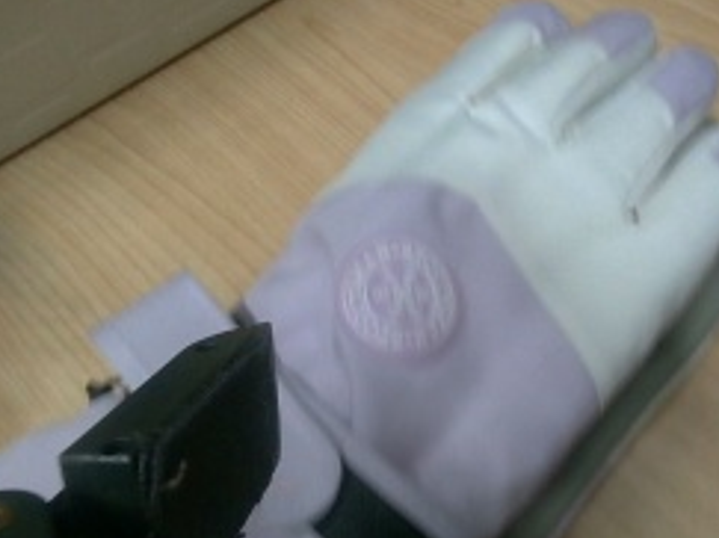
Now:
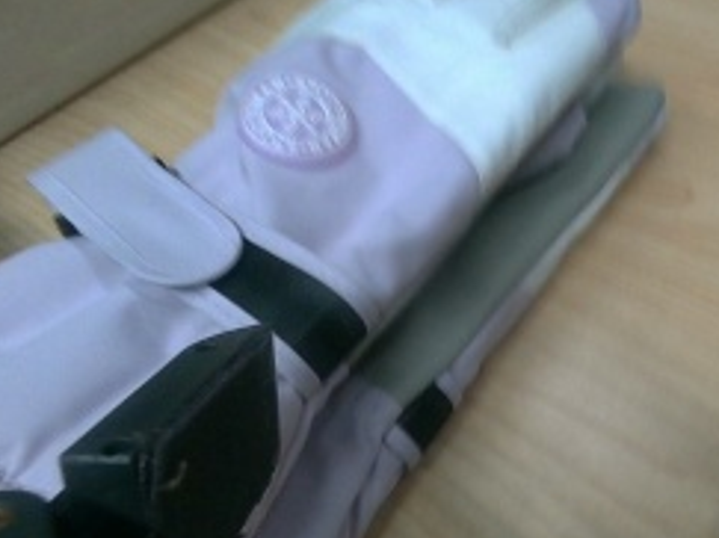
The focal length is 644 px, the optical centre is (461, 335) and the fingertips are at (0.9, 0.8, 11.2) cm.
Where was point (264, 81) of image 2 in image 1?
[369, 249]
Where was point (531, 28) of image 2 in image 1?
[658, 187]
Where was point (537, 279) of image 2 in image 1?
[620, 449]
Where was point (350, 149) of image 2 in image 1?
[455, 335]
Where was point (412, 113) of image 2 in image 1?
[527, 298]
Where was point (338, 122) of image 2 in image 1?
[445, 302]
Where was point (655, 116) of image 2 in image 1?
out of view
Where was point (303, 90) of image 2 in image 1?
[409, 260]
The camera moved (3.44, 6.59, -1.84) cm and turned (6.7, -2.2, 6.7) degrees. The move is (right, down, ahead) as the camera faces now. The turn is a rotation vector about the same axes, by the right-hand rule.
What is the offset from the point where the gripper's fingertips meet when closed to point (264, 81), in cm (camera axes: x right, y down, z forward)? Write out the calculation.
In image 1: (369, 249)
Lens distortion: small
Corrected for the turn = (369, 249) rotated by (-6.7, 2.2, -6.7) degrees = (390, 335)
Disparity in y = 335 - 81 = 254 px
Pixels from centre = 335 - 335 = 0 px
Depth = (focal length × move down - pixels from centre × move ahead) / disparity = (644 × 6.59 - 0 × (-1.84)) / 254 = (4243.96 - 0) / 254 = 4243.96 / 254 = 16.7 cm
Right of the camera = (x - centre x) × depth / focal length = (264 - 461) × 16.7 / 644 = -5.1 cm
Down from the camera = (y - centre y) × depth / focal length = (81 - 335) × 16.7 / 644 = -6.6 cm
Offset = (right, down, depth) - fingertips = (-5.1, -6.6, 16.7) - (0.9, 0.8, 11.2) = (-6.0, -7.4, 5.5) cm
Between the fingers? no
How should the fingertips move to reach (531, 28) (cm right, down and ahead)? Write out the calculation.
In image 1: (658, 187)
Lens distortion: small
Corrected for the turn = (658, 187) rotated by (-6.7, 2.2, -6.7) degrees = (667, 240)
Disparity in y = 240 - 28 = 212 px
Pixels from centre = 240 - 335 = -95 px
Depth = (focal length × move down - pixels from centre × move ahead) / disparity = (644 × 6.59 - (-95) × (-1.84)) / 212 = (4243.96 - 174.8) / 212 = 4069.16 / 212 = 19.2 cm
Right of the camera = (x - centre x) × depth / focal length = (531 - 461) × 19.2 / 644 = 2.1 cm
Down from the camera = (y - centre y) × depth / focal length = (28 - 335) × 19.2 / 644 = -9.2 cm
Offset = (right, down, depth) - fingertips = (2.1, -9.2, 19.2) - (0.9, 0.8, 11.2) = (1.2, -10.0, 8.0) cm
Between the fingers? no
